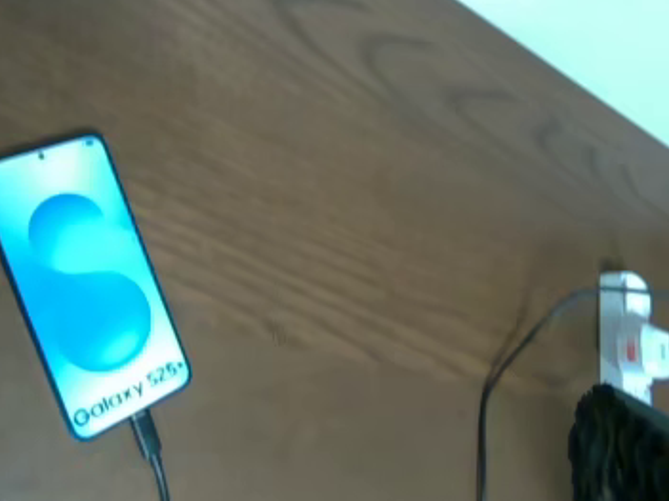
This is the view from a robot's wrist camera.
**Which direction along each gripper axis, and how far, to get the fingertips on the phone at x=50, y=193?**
123 mm left, then 71 mm down, then 233 mm forward

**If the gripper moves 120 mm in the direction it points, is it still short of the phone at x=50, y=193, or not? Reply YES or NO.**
YES

